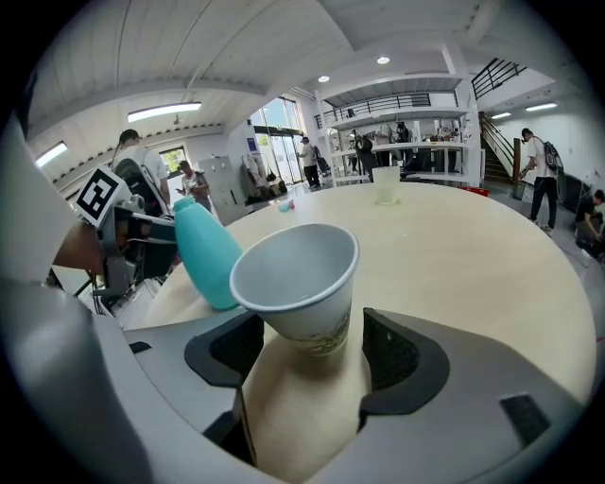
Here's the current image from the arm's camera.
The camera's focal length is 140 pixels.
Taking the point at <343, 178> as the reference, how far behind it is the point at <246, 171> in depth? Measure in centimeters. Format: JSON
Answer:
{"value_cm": 191}
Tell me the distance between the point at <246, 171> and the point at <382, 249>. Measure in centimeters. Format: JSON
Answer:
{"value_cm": 474}
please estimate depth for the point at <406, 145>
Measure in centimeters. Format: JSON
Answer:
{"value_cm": 134}
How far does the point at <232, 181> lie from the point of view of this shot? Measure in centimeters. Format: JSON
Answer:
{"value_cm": 340}
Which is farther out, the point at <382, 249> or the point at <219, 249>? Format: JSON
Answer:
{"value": "point at <382, 249>"}
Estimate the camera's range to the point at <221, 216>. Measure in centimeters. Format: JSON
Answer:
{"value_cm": 330}
